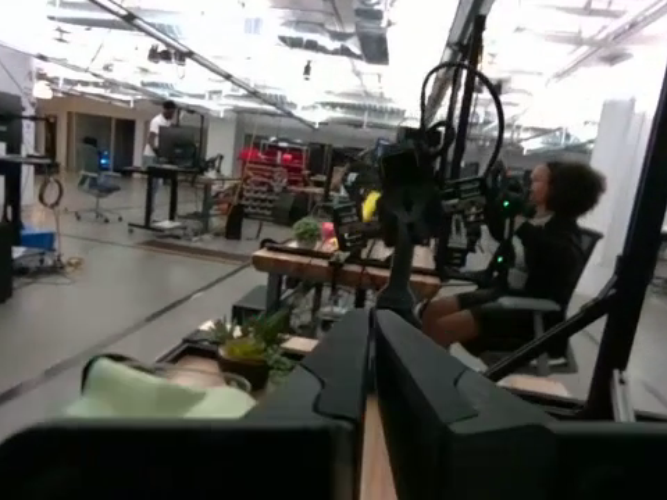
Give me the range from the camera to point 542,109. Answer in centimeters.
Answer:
Around 512 centimeters
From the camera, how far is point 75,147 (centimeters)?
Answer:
Around 545 centimeters
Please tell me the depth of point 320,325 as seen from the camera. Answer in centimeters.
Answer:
Around 303 centimeters
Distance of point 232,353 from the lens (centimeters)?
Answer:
Around 72 centimeters
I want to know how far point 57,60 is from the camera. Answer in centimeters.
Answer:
Around 514 centimeters
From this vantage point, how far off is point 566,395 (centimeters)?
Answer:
Around 82 centimeters
